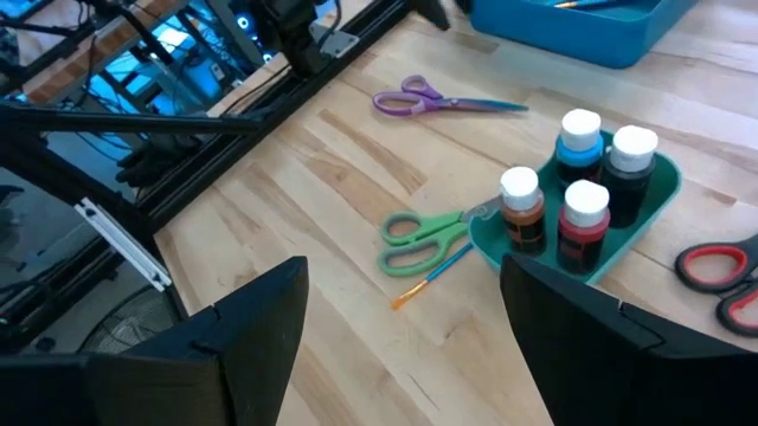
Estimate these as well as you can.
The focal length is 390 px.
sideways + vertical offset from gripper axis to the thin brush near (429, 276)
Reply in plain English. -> The lateral and vertical move bringing the gripper in line with the thin brush near (429, 276) is 40 mm right and 139 mm down.
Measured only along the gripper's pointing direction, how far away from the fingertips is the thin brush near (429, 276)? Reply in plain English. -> Looking down the gripper's axis, the fingertips are behind the thin brush near (429, 276) by 235 mm.
